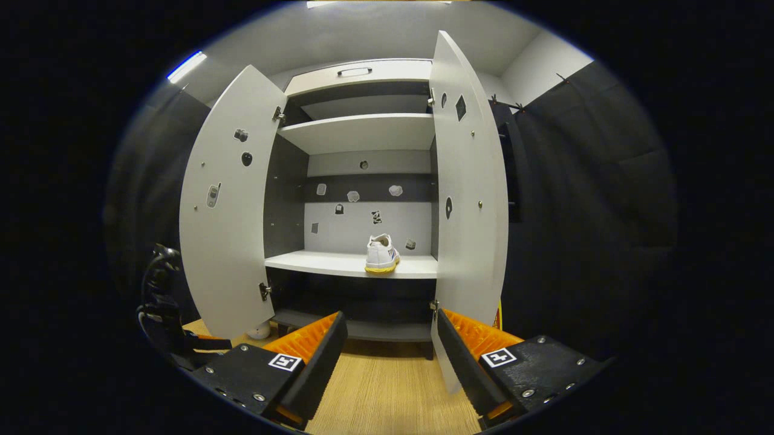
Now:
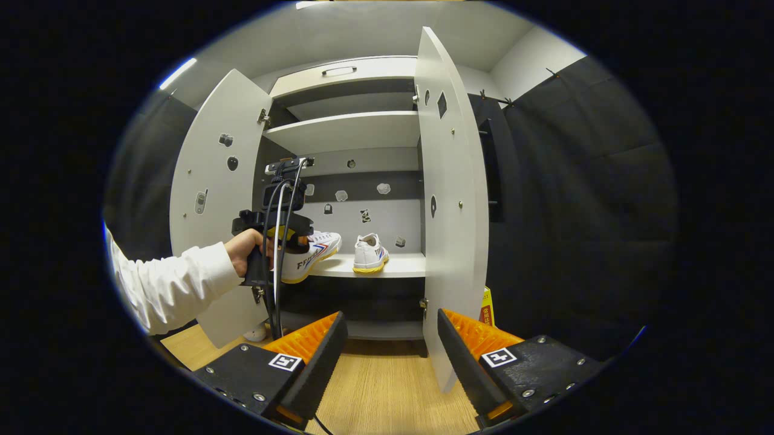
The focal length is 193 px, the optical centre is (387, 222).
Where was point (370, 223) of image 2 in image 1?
[381, 224]
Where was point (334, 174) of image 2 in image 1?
[347, 174]
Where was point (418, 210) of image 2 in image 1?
[429, 213]
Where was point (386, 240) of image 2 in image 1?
[396, 241]
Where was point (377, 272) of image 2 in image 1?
[389, 273]
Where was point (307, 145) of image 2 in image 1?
[320, 145]
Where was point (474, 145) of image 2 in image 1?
[495, 146]
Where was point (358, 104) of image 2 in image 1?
[373, 105]
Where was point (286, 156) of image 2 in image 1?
[299, 154]
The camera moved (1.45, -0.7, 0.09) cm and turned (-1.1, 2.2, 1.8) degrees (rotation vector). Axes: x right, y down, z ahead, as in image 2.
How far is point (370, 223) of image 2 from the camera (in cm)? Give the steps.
Same point in image 1: (381, 224)
Lens distortion: small
With the camera's turn undone = (381, 224) rotated by (1.1, -2.2, -1.8) degrees = (374, 221)
Shift in x = 374 − 370 = 4 px, too small to triangulate
Depth by eye ≈ 70.4 cm
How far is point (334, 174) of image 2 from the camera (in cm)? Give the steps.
Same point in image 1: (347, 174)
Lens distortion: too large to triangulate
Depth by eye ≈ 70.6 cm
